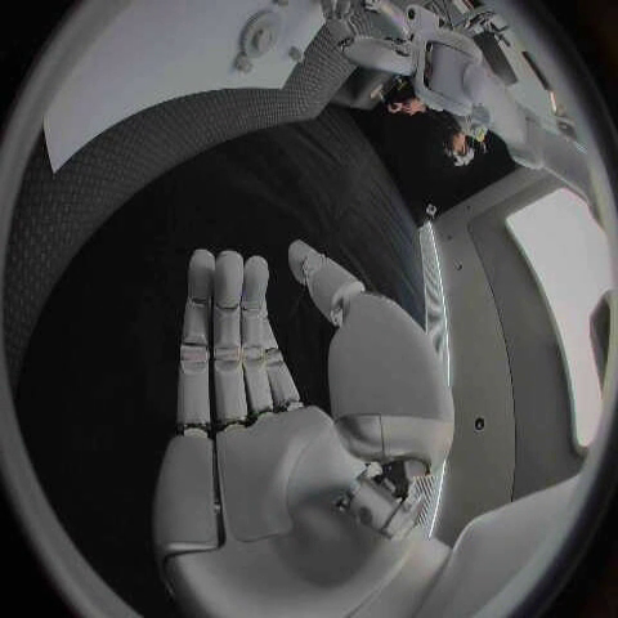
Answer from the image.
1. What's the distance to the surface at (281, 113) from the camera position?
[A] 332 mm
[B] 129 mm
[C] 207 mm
A
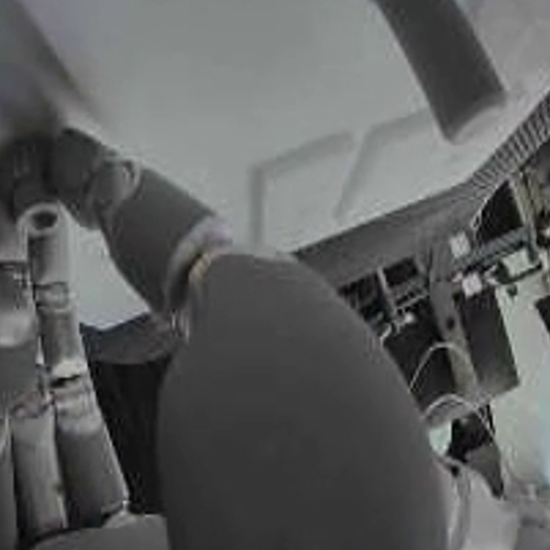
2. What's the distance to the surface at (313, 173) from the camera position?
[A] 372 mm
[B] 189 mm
B
